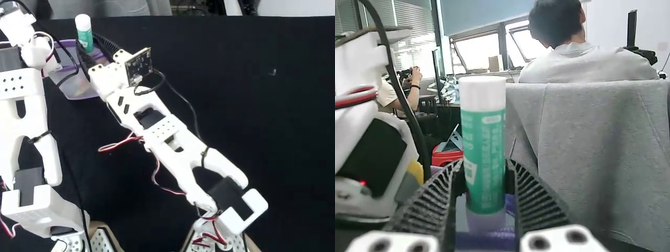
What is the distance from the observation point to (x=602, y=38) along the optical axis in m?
1.897

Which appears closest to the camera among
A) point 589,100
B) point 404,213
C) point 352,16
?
point 404,213

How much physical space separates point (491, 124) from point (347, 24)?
280.2cm

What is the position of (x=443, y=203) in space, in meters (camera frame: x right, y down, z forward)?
(-0.022, 0.031, 0.094)

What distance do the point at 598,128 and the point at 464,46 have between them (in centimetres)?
236.6

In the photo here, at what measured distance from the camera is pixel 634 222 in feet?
1.606

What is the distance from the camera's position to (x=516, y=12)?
2267 mm

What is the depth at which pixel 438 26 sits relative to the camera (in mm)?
2912

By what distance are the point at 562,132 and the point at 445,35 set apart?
2.710m

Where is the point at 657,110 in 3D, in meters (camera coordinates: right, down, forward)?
(0.288, -0.026, 0.434)

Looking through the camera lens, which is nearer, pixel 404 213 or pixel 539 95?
pixel 404 213

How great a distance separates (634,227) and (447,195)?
529mm

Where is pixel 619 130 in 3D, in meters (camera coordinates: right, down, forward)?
(0.234, 0.011, 0.465)

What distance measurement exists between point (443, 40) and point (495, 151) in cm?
304.0

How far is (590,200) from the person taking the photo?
0.517 metres

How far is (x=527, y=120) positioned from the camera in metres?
0.543

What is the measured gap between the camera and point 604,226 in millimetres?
525

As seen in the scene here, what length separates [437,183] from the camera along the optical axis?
105mm

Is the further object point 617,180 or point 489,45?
point 489,45

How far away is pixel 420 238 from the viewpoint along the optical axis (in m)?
0.073

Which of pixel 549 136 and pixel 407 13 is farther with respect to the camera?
pixel 407 13

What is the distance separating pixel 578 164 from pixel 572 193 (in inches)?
2.70

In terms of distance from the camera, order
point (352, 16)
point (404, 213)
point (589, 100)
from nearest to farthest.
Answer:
point (404, 213)
point (589, 100)
point (352, 16)
